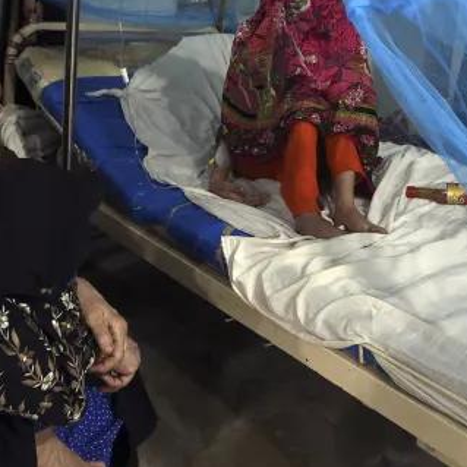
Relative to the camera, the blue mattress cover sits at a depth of 2.36 metres.
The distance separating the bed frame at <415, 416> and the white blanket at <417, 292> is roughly 0.24 metres.
